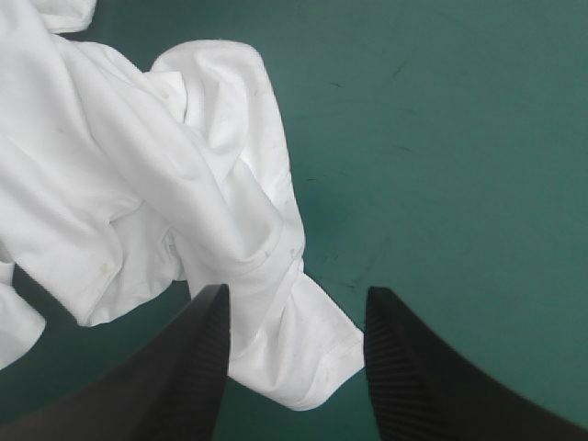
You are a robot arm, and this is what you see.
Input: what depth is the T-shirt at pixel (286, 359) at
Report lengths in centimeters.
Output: The distance between the lens and the T-shirt at pixel (286, 359) is 24.8 centimeters.
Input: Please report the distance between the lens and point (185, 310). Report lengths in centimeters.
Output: Relative to the camera, point (185, 310) sits at a depth of 10.2 centimeters.
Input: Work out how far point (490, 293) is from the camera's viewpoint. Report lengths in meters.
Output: The range from the camera to point (490, 293) is 0.273 meters.
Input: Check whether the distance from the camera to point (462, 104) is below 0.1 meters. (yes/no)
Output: No.
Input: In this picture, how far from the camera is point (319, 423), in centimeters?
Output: Along the camera's viewing axis, point (319, 423) is 27.7 centimeters out.
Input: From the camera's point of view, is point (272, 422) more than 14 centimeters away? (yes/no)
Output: Yes.
